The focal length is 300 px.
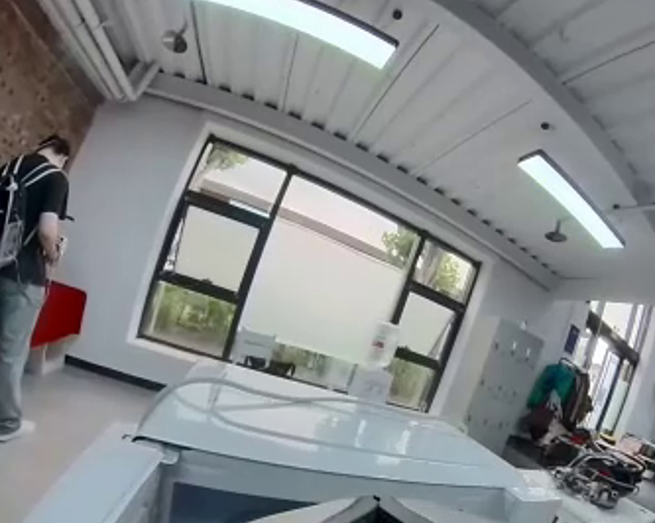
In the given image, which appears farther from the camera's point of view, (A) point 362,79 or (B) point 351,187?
(B) point 351,187

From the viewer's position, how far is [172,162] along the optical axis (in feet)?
9.35

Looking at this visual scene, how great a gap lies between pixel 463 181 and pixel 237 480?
320.3 centimetres

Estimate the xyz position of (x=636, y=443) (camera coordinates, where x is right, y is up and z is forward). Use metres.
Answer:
(5.988, -3.074, 3.156)

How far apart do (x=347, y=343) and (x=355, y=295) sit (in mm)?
551

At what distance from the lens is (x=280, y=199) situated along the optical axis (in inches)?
130.22

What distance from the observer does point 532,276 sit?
3488mm

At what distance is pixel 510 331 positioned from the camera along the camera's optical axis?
2926mm

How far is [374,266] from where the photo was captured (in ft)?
11.35

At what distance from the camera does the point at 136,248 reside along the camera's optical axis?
2.69m

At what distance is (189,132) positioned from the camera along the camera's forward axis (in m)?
2.92

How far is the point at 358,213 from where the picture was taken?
3.49 m

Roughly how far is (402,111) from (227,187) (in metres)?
1.88

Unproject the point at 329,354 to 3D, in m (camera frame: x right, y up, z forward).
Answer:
(0.006, -1.043, 3.253)

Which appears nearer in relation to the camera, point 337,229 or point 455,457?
point 455,457

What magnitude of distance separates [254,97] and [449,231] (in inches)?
98.42

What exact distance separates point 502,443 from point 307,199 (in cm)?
379.0

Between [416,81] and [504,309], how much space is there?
9.549 feet

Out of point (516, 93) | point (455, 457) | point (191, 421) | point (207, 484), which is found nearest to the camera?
point (207, 484)

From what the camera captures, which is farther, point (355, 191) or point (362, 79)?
point (355, 191)

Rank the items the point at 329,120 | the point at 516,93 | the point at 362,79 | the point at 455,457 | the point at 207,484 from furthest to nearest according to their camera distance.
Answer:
the point at 329,120 > the point at 362,79 > the point at 516,93 > the point at 455,457 > the point at 207,484

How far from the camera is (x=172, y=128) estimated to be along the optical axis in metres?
2.88

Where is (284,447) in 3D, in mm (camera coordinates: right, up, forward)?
(-42, -153, 219)
